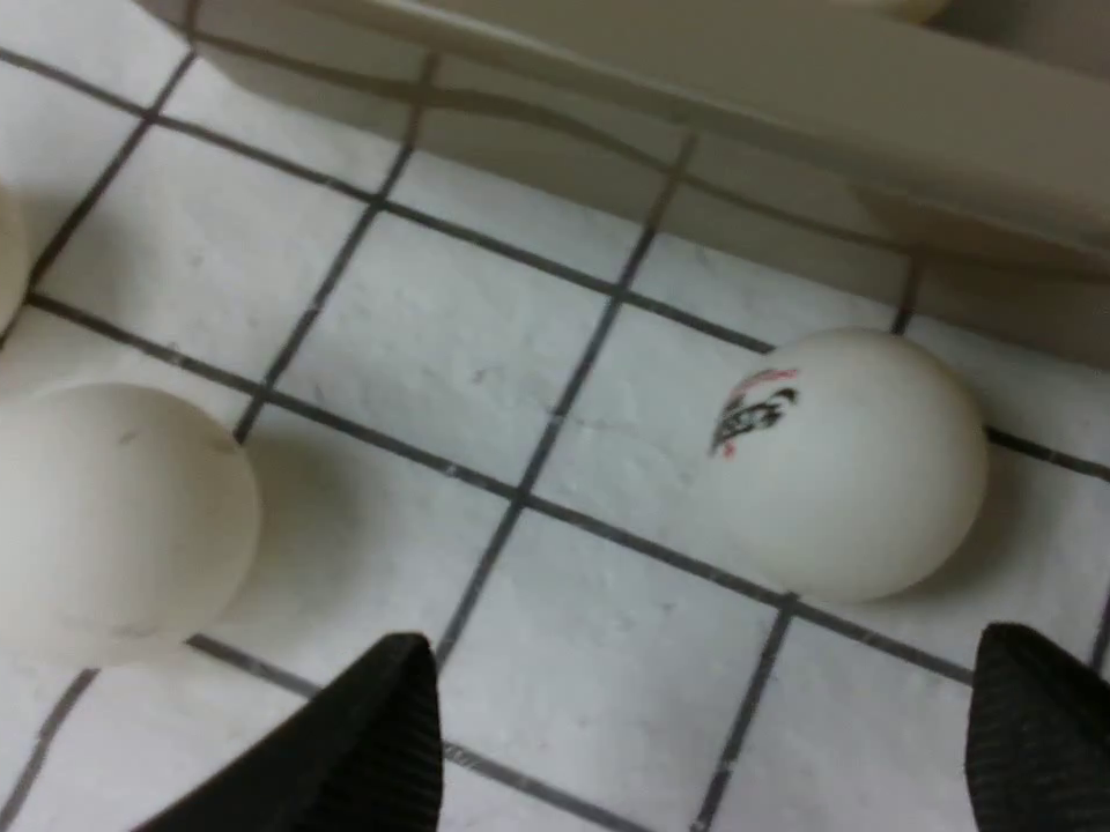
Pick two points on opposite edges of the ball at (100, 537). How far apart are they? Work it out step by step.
Actual span ≈ 3.8 cm
Edge pixels: (100, 385), (100, 665)
Span in pixels = 665 - 385 = 280 px
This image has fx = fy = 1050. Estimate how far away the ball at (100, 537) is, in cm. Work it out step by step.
Depth = focal length × actual span / span in pixels = 1050 × 3.8 / 280 = 14.2 cm
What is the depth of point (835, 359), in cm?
14.5
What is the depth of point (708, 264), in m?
0.186
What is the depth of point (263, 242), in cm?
18.7
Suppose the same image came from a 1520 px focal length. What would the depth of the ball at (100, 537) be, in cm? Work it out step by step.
Depth = focal length × actual span / span in pixels = 1520 × 3.8 / 280 = 20.6 cm
